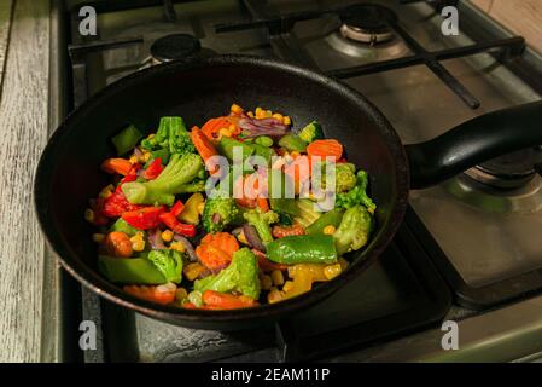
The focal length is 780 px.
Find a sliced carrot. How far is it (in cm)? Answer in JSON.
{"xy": [226, 300], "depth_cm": 56.9}
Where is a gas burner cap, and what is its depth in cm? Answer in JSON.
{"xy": [174, 47], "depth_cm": 75.1}
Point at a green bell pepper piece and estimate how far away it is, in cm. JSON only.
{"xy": [303, 249], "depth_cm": 59.2}
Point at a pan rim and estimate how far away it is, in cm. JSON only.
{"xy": [244, 312], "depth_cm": 50.2}
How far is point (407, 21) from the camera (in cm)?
88.4
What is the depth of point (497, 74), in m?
0.80
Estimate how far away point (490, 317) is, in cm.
56.9
